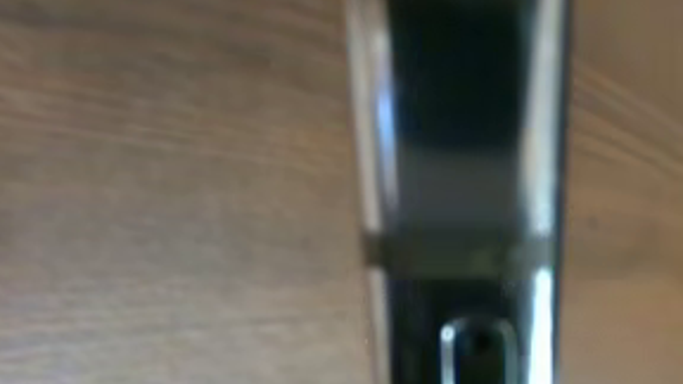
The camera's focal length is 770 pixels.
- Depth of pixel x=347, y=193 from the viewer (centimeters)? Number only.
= 22.8
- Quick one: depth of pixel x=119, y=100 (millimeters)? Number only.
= 174
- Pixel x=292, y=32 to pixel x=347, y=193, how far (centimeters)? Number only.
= 5.0
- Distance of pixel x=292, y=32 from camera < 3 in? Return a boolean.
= False
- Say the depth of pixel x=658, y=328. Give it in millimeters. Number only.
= 463
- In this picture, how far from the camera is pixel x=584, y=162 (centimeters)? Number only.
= 33.4
